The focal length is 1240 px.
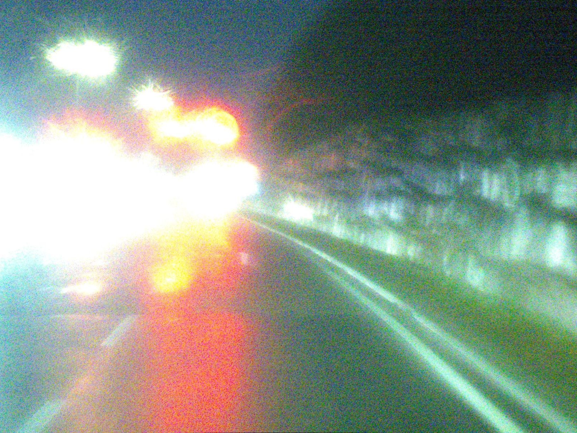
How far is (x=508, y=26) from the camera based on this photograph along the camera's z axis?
30.5 meters

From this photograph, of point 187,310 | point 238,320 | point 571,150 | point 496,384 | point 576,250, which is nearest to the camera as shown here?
point 496,384

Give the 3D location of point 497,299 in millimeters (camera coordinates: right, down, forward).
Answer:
(2497, 981, 14796)

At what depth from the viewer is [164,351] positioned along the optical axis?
11.3 m

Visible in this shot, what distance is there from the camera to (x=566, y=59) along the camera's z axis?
82.4 feet

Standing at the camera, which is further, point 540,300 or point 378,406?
point 540,300

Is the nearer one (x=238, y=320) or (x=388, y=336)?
(x=388, y=336)

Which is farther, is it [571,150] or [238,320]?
[238,320]

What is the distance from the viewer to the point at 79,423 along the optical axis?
7962mm

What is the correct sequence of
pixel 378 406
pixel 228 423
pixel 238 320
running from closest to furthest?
pixel 228 423, pixel 378 406, pixel 238 320

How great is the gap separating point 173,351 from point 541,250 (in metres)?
4.72

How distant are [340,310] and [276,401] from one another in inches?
254

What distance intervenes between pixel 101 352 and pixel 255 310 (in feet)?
13.2

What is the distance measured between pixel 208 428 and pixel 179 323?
605 cm

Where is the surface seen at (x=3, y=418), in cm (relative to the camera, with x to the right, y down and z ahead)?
(-184, 129, 796)

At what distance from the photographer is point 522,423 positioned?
7845 mm

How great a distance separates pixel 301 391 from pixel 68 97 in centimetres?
4788

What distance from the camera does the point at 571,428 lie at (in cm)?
774

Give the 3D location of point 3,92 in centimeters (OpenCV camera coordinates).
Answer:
(-1274, -549, 5520)

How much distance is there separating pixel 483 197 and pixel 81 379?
9.20 metres

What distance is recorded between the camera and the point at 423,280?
18.1 meters

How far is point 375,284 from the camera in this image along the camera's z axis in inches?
756

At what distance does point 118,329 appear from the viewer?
42.4 ft
